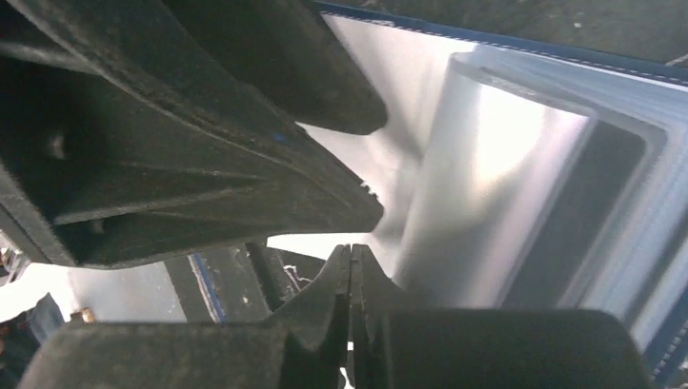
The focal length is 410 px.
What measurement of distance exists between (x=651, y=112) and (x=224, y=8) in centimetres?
10.9

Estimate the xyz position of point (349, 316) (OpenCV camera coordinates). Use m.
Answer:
(0.001, 0.025, 0.085)

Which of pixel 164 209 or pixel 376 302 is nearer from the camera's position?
pixel 376 302

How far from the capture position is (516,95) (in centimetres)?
10.9

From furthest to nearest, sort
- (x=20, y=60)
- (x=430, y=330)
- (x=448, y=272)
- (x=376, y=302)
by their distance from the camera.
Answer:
(x=448, y=272) > (x=376, y=302) > (x=20, y=60) > (x=430, y=330)

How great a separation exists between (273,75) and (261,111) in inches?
1.78

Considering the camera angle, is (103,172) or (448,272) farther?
(448,272)

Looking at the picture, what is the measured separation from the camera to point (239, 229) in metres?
0.12

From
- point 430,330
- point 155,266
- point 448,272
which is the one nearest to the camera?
point 430,330

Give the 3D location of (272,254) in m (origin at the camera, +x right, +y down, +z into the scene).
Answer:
(-0.042, 0.035, 0.243)

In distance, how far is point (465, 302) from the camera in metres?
0.13

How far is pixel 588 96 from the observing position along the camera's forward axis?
103mm

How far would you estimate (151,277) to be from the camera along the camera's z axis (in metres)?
0.37

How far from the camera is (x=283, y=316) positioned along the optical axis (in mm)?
83

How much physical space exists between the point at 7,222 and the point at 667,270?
0.498 ft

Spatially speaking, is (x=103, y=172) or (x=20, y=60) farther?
(x=103, y=172)

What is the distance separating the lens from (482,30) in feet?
0.43

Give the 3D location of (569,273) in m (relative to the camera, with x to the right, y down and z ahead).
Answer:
(0.060, 0.021, 0.108)

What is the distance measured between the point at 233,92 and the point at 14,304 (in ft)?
3.67

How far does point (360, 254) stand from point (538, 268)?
5.1 centimetres

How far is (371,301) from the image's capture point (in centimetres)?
8.8

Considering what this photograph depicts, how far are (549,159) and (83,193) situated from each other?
0.11 metres

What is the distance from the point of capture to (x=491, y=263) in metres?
0.12
